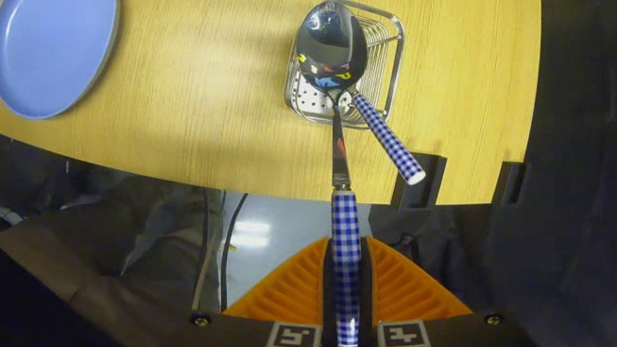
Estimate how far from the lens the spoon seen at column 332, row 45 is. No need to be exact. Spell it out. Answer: Thirteen centimetres.
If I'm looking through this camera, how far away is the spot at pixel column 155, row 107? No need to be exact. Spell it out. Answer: Twenty-nine centimetres.
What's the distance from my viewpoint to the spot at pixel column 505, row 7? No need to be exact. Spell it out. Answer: Twenty-nine centimetres.
